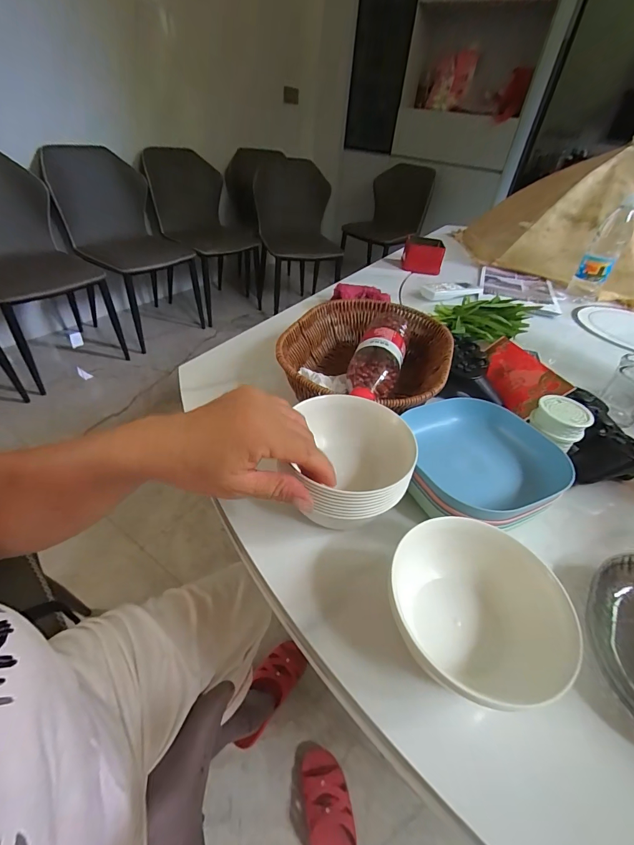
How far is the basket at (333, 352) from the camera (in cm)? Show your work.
Endpoints: (276, 343), (451, 365)
Physical size ≈ 23.3 cm
Size in the image = sqrt((451 - 276)^2 + (365 - 343)^2) = 176 px
Focal length ≈ 360 px
Distance from the camera = focal length * physical size / size in the image = 360 * 23.3 / 176 = 47.7 cm
